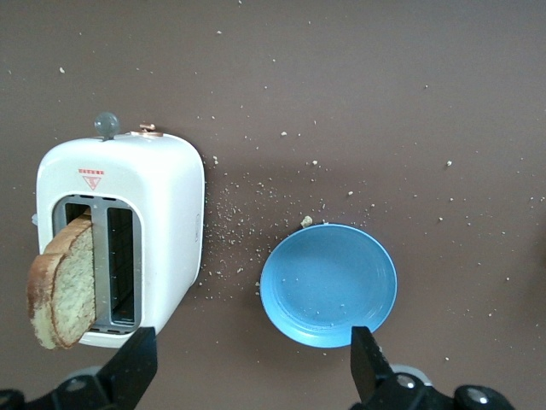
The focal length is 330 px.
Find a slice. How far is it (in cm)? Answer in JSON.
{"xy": [61, 275], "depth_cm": 27.6}
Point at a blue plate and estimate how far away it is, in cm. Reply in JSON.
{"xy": [328, 282], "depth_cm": 49.3}
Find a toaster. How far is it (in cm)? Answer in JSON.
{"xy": [139, 181], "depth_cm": 30.4}
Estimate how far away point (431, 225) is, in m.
0.472
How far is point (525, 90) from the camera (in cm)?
42.3
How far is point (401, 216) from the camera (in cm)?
47.0
